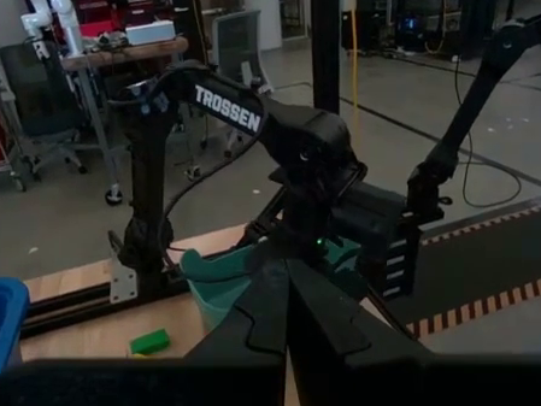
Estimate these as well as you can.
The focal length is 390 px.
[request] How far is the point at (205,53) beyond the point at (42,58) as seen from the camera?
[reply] 0.83 metres
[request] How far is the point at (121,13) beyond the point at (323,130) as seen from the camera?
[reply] 2.88 metres
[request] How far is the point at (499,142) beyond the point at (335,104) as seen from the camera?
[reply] 2.44 metres
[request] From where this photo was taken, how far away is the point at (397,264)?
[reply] 0.90 metres
